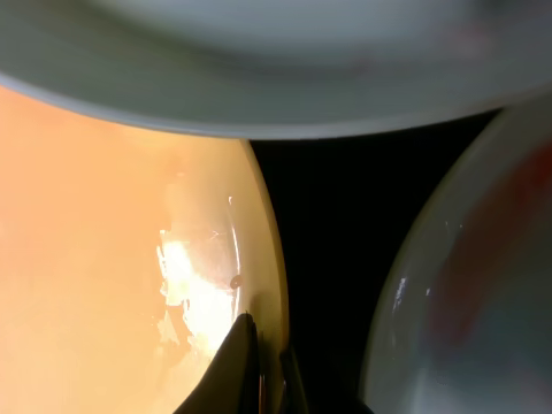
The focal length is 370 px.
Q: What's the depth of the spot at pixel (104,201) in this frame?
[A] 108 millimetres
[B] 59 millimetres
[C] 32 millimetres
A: A
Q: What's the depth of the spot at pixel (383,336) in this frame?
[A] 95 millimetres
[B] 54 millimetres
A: A
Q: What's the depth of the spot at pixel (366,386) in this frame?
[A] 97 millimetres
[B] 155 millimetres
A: A
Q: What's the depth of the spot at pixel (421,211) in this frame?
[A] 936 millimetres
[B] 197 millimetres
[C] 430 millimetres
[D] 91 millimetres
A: D
